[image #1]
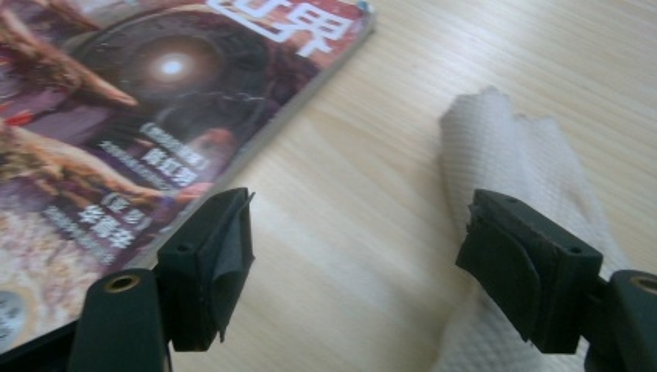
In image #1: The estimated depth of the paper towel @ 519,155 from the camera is 15.3 centimeters.
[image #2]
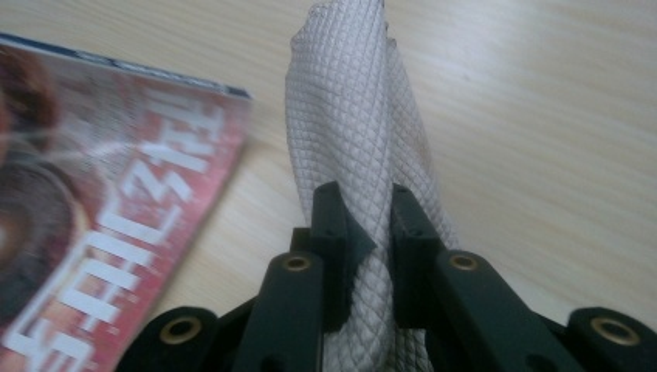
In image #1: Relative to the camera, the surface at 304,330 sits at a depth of 12.6 centimeters.
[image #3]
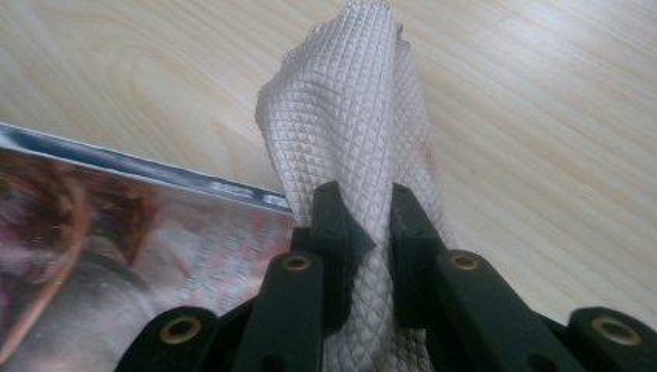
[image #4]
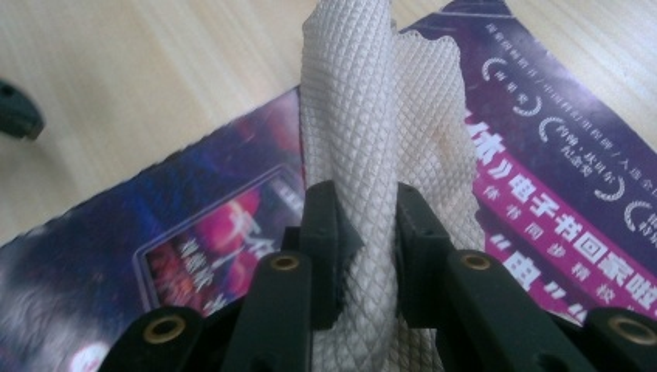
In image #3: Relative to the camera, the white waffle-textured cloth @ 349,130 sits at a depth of 9.1 centimeters.
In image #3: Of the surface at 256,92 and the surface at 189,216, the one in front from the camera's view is the surface at 189,216.
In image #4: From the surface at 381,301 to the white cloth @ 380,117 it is 4.4 centimeters.
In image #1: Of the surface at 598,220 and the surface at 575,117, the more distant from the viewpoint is the surface at 575,117.
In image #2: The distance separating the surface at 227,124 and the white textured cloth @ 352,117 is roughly 12.7 centimeters.
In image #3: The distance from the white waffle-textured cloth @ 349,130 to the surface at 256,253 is 7.8 centimeters.
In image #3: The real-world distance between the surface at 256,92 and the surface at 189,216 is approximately 7.6 centimeters.
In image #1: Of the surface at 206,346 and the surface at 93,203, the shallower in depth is the surface at 206,346.
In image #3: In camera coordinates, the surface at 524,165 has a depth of 16.0 centimeters.
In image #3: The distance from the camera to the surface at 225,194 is 15.5 centimeters.
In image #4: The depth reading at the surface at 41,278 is 10.0 centimeters.
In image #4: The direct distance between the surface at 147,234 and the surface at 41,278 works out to 3.2 centimeters.
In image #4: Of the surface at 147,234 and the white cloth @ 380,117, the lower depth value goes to the white cloth @ 380,117.
